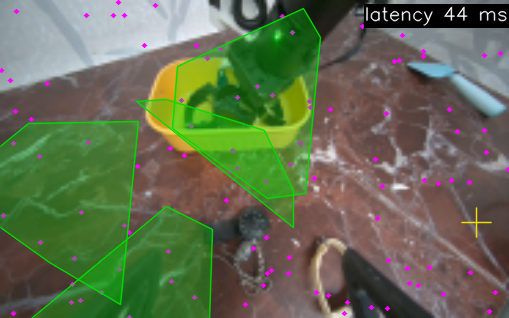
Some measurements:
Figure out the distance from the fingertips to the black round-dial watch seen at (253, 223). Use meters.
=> Approximately 0.145 metres
